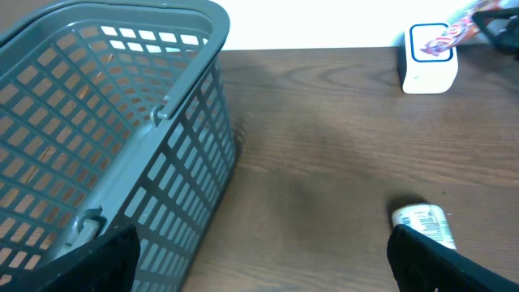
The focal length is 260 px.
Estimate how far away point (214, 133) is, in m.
0.346
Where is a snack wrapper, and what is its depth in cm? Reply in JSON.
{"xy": [464, 29], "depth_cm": 47.5}
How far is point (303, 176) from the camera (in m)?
0.474
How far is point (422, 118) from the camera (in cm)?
50.0
